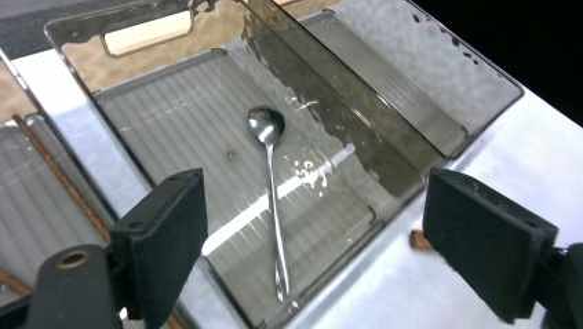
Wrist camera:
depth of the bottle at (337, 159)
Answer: no bottle in view
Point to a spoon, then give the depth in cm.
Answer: (270, 185), 26.9 cm
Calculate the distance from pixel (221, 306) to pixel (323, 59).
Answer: about 21.5 cm
